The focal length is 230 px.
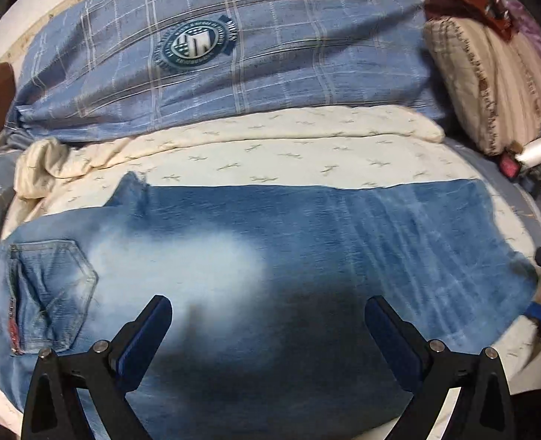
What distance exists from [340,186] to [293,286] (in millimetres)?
117

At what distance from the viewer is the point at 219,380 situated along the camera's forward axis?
10.6cm

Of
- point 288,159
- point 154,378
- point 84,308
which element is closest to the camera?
point 154,378

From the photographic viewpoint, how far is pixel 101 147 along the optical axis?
32.2cm

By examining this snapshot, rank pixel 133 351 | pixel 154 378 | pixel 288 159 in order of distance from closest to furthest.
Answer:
pixel 133 351 → pixel 154 378 → pixel 288 159

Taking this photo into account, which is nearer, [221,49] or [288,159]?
[288,159]

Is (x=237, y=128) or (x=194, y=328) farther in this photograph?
(x=237, y=128)

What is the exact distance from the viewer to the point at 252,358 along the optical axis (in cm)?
11.6

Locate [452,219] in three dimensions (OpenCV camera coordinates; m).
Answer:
(0.182, -0.004, 0.174)

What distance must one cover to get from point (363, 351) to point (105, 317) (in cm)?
18.1

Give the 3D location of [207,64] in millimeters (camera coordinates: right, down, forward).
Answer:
(-112, -286, 336)

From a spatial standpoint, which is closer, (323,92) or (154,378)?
(154,378)

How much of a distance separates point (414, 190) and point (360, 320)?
0.148m

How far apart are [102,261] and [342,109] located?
41.6cm

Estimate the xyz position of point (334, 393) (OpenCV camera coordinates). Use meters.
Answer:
(0.037, 0.097, 0.098)

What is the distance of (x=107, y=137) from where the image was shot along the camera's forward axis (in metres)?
0.329

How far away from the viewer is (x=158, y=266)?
6.27 inches

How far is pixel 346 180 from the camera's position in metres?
0.225

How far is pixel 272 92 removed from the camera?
14.07 inches

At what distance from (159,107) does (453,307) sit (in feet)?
1.601

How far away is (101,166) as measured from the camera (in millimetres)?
302

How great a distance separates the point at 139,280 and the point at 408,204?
0.793 ft

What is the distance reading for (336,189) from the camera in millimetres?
208
